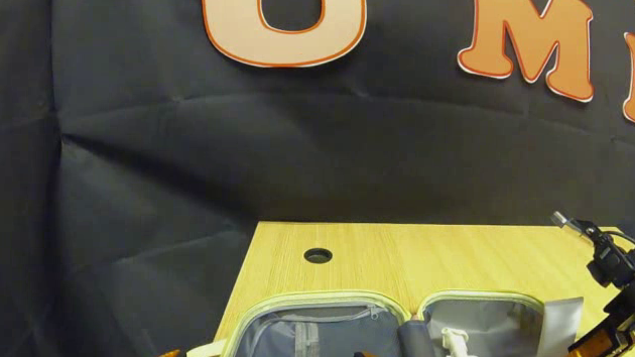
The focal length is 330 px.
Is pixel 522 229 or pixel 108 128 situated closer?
pixel 108 128

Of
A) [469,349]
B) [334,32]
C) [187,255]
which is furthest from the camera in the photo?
[187,255]

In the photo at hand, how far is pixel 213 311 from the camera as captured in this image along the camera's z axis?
2.462 ft

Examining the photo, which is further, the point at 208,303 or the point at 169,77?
the point at 208,303

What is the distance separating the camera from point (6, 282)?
1.167ft

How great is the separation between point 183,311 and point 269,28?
764mm

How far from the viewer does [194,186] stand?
26.45 inches

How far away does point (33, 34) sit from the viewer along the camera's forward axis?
16.74 inches

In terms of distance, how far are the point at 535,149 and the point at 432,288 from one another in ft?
1.435

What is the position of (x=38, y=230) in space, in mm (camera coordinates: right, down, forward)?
(-562, 94, 468)

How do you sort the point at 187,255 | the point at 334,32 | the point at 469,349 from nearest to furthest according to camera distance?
the point at 469,349 → the point at 334,32 → the point at 187,255

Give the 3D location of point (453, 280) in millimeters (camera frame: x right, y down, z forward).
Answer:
(275, 214, 569)

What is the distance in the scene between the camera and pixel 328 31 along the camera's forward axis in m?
0.513

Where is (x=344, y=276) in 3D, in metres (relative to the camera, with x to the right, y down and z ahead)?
(0.055, 0.209, 0.584)

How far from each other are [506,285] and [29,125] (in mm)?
1041

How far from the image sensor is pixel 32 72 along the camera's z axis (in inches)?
17.80

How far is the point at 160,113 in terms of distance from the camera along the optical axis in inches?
22.83

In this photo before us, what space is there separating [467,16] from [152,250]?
0.882 metres

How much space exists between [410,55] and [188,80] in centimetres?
41.1

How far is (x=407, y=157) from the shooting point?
657 millimetres

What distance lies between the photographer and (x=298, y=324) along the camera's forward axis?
15.87 inches

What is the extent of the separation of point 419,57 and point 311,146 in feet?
0.962
